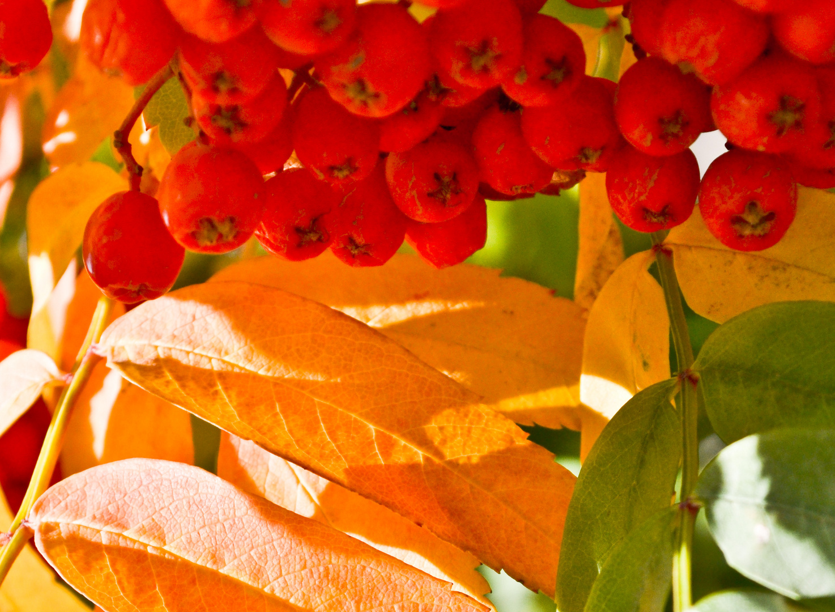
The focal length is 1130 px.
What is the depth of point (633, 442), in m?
0.100
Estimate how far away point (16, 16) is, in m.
0.089
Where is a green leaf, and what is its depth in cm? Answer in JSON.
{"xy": [169, 116], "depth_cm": 11.5}
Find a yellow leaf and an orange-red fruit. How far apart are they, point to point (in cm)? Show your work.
Yellow leaf: at (352, 415), depth ≈ 11.0 cm
Orange-red fruit: at (130, 249), depth ≈ 9.6 cm
Difference across the image ≈ 2.4 cm
Depth difference = 11.0 - 9.6 = 1.4 cm
Distance = sqrt(difference across the image^2 + depth difference^2) = sqrt(2.4^2 + 1.4^2) = 2.8 cm
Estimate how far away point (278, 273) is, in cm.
12.9
